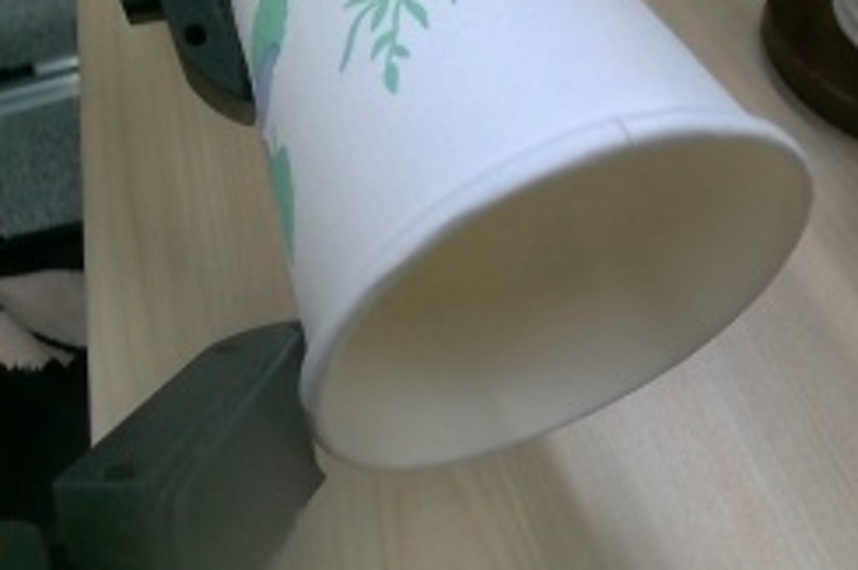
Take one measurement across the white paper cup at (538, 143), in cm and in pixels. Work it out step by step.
Actual span: about 5.0 cm
Edge pixels: (277, 189), (739, 108)
Apparent span = sqrt((739 - 277)^2 + (189 - 108)^2) = 469 px
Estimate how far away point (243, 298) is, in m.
0.197
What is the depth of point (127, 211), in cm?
21.2
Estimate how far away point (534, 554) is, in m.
0.162
